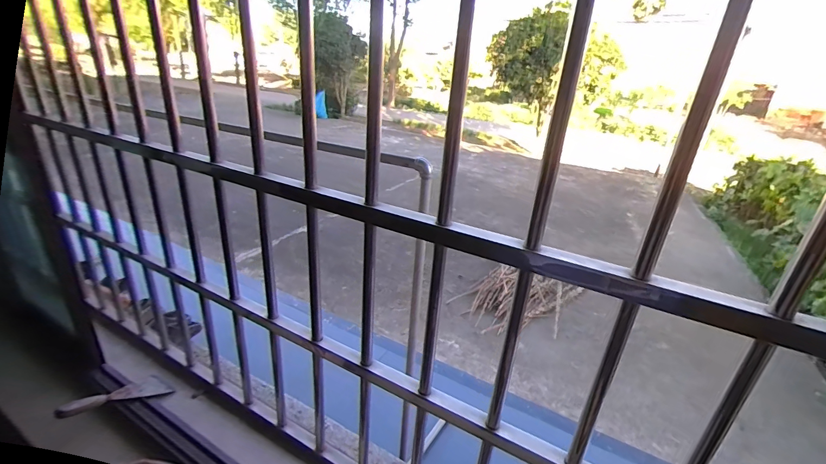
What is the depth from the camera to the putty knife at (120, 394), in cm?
80.3
